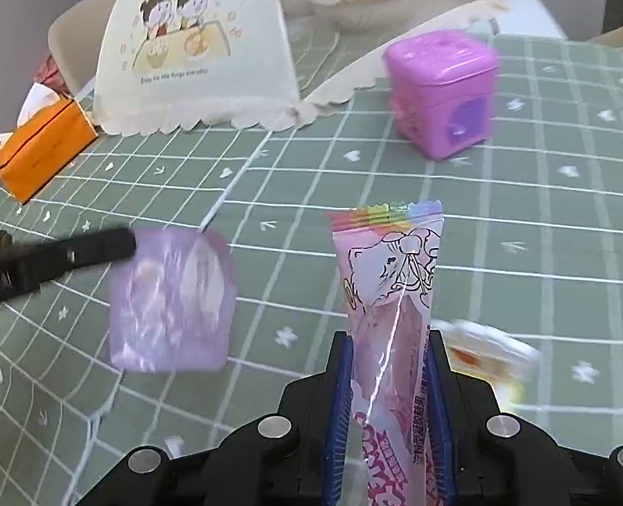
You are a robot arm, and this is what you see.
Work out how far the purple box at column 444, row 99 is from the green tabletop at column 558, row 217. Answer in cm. 13.0
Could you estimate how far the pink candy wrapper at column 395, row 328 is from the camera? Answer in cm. 11.1
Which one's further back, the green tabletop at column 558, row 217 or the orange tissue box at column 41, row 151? orange tissue box
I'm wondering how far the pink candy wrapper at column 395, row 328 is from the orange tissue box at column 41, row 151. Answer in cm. 58.9
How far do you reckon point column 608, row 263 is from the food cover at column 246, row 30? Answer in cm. 44.1
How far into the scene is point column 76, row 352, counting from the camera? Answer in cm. 33.2
